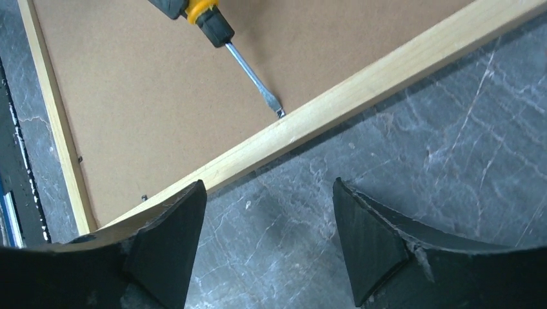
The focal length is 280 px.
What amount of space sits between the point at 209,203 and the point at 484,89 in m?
0.168

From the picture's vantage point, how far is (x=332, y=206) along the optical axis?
0.509ft

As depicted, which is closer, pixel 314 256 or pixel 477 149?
pixel 477 149

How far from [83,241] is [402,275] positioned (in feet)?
0.270

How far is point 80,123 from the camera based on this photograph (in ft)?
0.814

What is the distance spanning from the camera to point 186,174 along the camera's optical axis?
0.634 ft

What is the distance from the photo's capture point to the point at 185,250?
11.0 cm

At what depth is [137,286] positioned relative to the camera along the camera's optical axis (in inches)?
2.80

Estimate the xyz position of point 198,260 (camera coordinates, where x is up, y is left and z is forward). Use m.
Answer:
(-0.074, 0.052, 0.196)

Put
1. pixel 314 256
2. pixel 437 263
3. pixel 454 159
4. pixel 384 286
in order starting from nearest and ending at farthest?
1. pixel 437 263
2. pixel 384 286
3. pixel 454 159
4. pixel 314 256

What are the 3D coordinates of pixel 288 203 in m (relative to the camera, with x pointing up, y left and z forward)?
(-0.029, -0.010, 0.167)

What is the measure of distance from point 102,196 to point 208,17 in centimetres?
17.8

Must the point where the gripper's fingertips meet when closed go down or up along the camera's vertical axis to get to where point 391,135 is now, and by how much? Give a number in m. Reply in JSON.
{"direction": "up", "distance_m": 0.027}

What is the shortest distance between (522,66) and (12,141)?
0.446 meters

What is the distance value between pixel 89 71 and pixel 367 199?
25.6 centimetres

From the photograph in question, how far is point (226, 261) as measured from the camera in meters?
0.186

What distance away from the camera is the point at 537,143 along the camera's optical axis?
4.63 inches

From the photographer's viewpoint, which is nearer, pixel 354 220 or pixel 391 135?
pixel 354 220

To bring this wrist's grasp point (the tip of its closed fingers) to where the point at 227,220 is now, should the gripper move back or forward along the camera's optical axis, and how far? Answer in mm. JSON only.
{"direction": "forward", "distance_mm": 36}

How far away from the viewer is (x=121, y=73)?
0.225m

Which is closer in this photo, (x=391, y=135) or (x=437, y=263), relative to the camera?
(x=437, y=263)

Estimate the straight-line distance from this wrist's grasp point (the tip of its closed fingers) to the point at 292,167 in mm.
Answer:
24

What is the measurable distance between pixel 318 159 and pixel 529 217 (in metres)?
0.097

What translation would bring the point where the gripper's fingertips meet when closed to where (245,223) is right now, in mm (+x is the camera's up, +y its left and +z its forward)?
(-27, 16, 30)

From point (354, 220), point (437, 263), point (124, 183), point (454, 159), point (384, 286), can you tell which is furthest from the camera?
point (124, 183)

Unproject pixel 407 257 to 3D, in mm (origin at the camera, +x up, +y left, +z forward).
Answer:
(-25, -33, 67)

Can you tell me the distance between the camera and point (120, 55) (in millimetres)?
225
